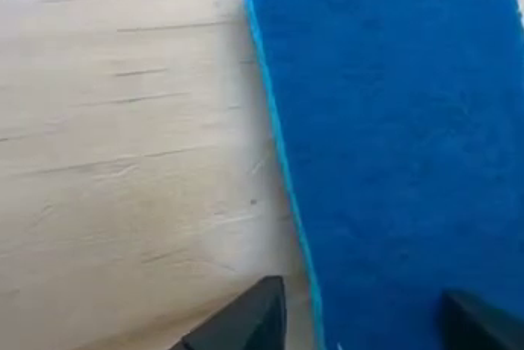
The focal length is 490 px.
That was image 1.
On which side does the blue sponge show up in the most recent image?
Right
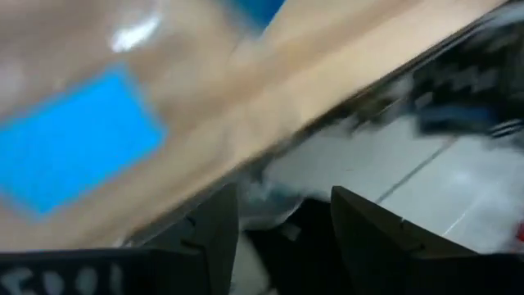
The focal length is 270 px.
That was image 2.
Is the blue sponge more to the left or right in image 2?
Left
